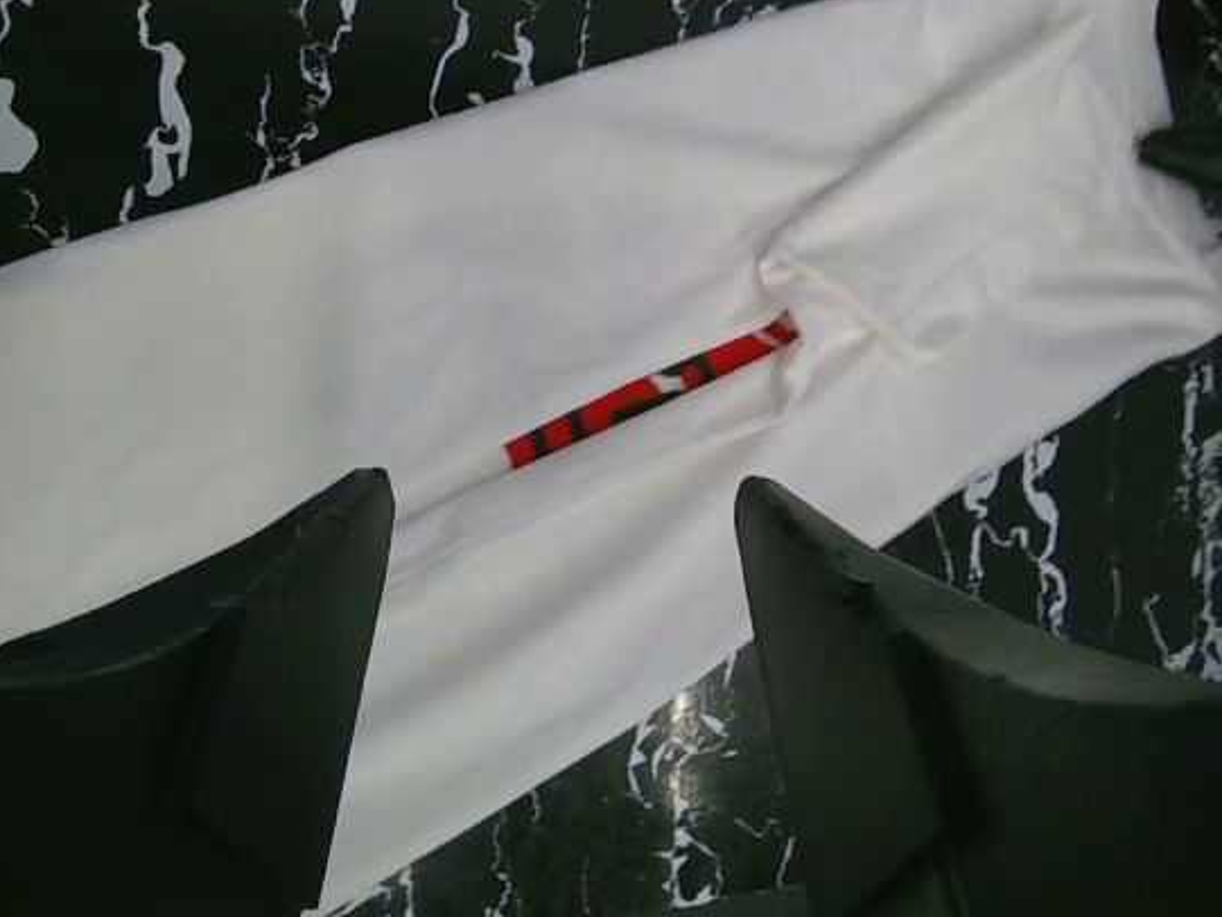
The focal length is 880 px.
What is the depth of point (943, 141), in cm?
41.1
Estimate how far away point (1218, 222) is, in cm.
50.2
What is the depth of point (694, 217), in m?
0.372
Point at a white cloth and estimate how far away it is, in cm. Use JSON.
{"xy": [895, 166], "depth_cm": 39.9}
